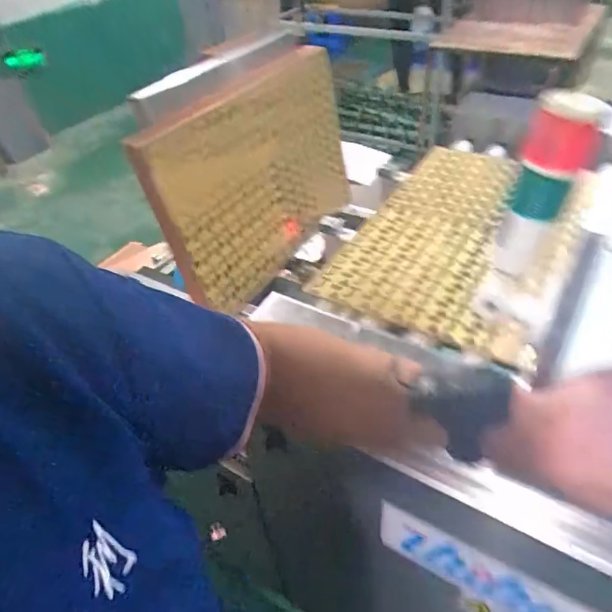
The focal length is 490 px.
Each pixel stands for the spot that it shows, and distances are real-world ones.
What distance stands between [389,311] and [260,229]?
0.436m

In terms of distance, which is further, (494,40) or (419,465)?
(494,40)

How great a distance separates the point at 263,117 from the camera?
3.446ft

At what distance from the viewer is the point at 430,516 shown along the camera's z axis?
0.578m

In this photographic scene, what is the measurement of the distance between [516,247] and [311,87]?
83.4 centimetres

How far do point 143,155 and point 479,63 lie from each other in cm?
230.2

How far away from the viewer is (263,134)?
1050 mm

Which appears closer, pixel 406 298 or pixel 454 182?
pixel 406 298

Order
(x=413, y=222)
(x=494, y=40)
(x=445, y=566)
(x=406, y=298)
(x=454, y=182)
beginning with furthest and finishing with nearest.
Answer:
1. (x=494, y=40)
2. (x=454, y=182)
3. (x=413, y=222)
4. (x=406, y=298)
5. (x=445, y=566)

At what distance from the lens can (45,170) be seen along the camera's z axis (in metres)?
0.861

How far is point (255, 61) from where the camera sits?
3.429 ft

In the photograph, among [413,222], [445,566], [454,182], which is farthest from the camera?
[454,182]

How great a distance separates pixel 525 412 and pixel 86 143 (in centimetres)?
80.5

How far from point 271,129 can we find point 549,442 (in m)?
0.899

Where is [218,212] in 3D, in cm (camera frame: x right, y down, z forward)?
(-17.4, -18.5, 97.2)

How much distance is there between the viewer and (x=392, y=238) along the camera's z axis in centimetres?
90.6

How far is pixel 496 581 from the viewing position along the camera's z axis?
0.587 meters

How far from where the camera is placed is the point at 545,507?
1.609 ft

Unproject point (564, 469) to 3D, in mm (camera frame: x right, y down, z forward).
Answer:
(183, 116, 347)

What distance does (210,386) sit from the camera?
0.381 meters

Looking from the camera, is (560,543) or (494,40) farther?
(494,40)

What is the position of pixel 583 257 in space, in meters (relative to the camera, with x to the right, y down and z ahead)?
(0.237, -0.041, 0.420)

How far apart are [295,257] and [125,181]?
1.444ft
